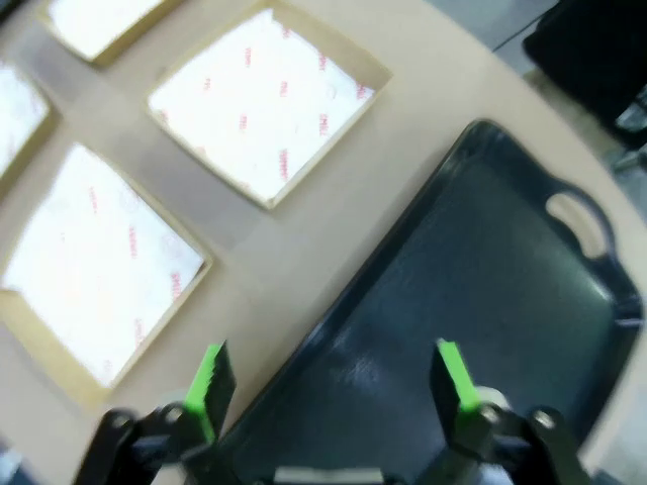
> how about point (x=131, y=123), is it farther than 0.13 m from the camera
yes
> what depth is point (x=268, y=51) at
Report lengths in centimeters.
Roughly 27.4 cm.
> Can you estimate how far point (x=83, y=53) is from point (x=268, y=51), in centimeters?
Roughly 16.5 cm.
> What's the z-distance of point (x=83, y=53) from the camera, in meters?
It's about 0.234 m away.
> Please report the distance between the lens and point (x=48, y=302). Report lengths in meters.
Estimated at 0.227 m.
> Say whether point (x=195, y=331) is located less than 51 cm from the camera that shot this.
yes
